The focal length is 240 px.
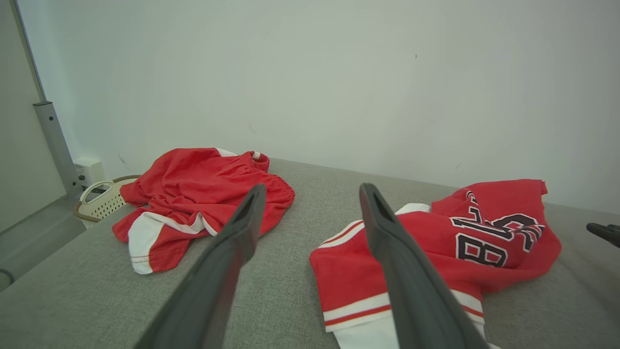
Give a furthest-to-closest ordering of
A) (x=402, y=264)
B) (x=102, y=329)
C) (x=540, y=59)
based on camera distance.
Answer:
(x=540, y=59)
(x=102, y=329)
(x=402, y=264)

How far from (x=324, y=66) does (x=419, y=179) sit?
37.1cm

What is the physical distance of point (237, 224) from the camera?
0.082 meters

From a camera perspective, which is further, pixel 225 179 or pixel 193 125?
pixel 193 125

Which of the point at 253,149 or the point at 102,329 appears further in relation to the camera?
the point at 253,149

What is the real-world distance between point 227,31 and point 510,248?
648 millimetres

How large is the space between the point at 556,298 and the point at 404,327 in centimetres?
28.9

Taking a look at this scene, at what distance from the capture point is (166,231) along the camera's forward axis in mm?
229

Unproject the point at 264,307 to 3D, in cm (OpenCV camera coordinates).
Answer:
(-3.8, 11.8, 19.8)

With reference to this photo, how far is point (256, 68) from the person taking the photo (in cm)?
57.4

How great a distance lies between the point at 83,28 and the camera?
0.599m

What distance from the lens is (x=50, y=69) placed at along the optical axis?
2.093 ft

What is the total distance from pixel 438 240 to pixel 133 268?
0.944 feet

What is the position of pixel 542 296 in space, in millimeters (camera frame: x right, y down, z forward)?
(232, 129, 220)

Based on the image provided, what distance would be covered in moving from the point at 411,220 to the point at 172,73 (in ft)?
2.183

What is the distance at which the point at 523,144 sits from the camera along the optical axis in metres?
0.547

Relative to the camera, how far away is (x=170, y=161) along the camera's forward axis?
35.3cm

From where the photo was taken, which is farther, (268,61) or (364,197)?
(268,61)

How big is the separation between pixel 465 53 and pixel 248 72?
0.494 metres

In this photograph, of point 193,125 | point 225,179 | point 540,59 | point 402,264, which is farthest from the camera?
point 193,125

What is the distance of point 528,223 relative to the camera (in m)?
0.257

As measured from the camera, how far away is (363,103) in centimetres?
56.8

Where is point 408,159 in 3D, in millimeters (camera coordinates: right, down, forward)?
(252, -20, 602)
